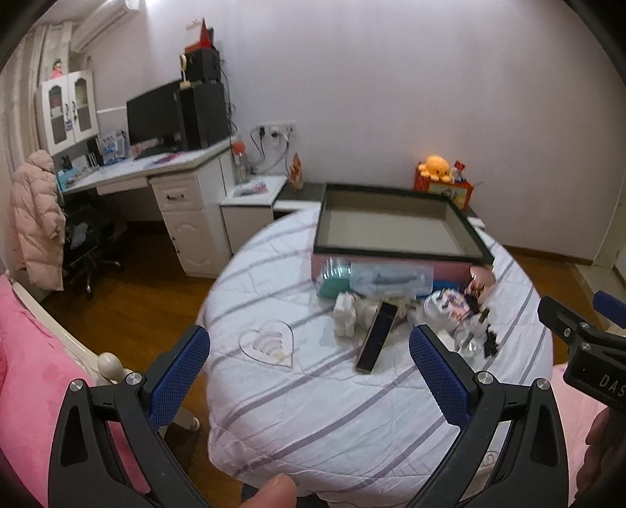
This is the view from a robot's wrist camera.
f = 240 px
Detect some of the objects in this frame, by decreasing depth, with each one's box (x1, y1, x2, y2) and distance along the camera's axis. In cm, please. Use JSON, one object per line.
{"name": "clear plastic bottle", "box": [232, 140, 252, 184], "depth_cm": 136.9}
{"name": "black computer monitor", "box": [126, 80, 180, 154], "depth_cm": 111.2}
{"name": "orange plush toy", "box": [418, 155, 452, 183], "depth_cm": 110.4}
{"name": "black rectangular box", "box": [175, 83, 230, 150], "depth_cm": 102.1}
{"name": "large open storage box", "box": [311, 184, 494, 284], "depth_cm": 46.2}
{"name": "clear plastic bottle", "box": [455, 308, 490, 367], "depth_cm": 22.1}

